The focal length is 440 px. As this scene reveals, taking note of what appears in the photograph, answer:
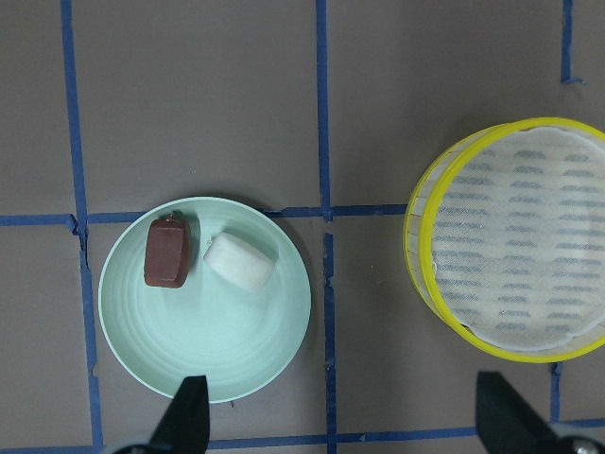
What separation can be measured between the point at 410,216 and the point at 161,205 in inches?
9.49

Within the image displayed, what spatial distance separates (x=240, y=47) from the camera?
430 millimetres

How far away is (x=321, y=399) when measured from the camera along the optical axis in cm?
46.4

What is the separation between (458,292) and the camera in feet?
1.39

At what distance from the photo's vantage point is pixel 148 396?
0.46 meters

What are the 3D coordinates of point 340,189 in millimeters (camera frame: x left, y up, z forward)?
(-35, 37, 446)

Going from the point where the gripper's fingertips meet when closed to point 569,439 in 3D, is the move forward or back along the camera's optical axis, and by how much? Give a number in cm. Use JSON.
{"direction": "back", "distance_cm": 5.4}

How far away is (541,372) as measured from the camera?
0.47m

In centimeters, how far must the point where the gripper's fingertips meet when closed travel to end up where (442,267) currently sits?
28.7

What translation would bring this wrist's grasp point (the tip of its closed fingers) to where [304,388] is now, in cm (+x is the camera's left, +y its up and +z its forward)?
(1.4, -11.3, 30.2)

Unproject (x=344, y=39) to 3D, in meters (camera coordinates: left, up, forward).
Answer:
(-0.038, 0.185, 0.433)

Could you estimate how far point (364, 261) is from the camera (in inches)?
17.86

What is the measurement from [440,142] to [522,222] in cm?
11.3

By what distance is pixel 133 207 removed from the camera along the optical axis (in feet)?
1.44

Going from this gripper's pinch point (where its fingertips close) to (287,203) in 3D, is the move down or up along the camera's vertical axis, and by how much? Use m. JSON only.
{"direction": "up", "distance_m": 0.081}

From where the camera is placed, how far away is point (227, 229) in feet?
1.45

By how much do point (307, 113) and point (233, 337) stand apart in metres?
0.24

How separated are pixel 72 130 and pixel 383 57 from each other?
0.32m

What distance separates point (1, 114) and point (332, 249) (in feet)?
1.16

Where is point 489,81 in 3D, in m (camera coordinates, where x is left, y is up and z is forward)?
(-0.185, 0.146, 0.443)

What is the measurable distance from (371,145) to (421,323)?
194 mm

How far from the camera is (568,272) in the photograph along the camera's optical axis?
43.5 cm
